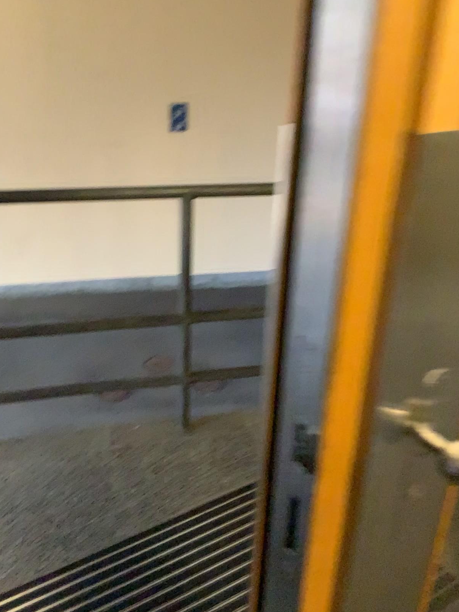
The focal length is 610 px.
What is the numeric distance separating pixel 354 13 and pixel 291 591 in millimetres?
591

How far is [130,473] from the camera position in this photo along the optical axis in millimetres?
2070

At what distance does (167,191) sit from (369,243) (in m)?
1.51

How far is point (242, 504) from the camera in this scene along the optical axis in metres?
1.92

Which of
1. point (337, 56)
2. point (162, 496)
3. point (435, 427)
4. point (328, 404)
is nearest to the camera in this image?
point (337, 56)

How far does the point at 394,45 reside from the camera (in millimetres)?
443

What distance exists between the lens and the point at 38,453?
2.12 metres

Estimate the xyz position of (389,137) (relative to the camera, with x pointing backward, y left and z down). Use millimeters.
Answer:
(-472, -124, -131)

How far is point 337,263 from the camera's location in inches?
20.0

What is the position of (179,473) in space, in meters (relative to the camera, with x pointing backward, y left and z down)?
(-2.08, 0.17, 0.57)

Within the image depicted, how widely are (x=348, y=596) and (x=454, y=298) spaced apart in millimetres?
376

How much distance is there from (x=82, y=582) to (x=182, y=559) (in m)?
0.28

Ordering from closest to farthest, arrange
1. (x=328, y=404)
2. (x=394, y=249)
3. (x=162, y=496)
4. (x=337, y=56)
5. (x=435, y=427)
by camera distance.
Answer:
(x=337, y=56), (x=394, y=249), (x=328, y=404), (x=435, y=427), (x=162, y=496)

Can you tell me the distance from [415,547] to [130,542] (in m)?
1.21

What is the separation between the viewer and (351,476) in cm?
62

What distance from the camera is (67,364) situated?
4.30m

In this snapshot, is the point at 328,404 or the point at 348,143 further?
the point at 328,404

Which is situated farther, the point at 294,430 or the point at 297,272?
the point at 294,430

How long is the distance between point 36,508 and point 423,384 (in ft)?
5.24

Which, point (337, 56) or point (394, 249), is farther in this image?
point (394, 249)

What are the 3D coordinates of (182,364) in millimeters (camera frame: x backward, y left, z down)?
(-2206, 171, 211)

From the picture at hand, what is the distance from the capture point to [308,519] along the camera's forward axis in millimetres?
636

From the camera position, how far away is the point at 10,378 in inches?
165
